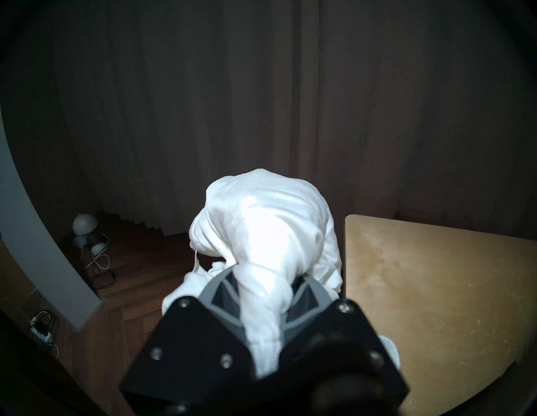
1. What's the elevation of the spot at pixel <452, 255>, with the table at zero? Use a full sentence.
Relative to the table, the height of the spot at pixel <452, 255> is 0.00 meters.
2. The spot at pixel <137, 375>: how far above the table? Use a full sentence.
The spot at pixel <137, 375> is 0.16 meters above the table.
